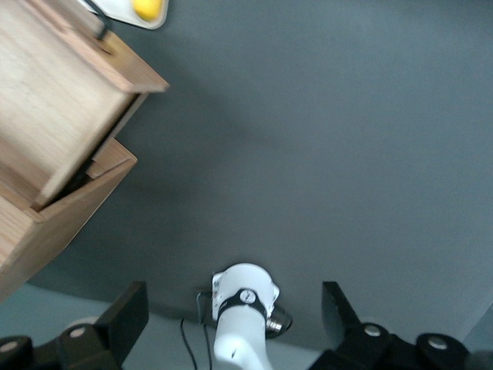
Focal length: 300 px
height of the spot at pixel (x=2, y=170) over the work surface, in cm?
30.5
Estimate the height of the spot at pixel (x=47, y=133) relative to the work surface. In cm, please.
26.2
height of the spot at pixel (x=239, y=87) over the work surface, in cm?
0.0
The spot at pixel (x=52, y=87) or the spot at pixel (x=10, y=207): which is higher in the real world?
spot at pixel (x=10, y=207)
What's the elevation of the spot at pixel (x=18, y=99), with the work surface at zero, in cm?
26.8
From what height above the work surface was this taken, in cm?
68.3
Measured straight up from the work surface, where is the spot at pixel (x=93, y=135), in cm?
30.8
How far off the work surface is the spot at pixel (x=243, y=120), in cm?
0.0
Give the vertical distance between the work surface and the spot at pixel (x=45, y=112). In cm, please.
26.8
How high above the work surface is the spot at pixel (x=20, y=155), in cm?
26.5
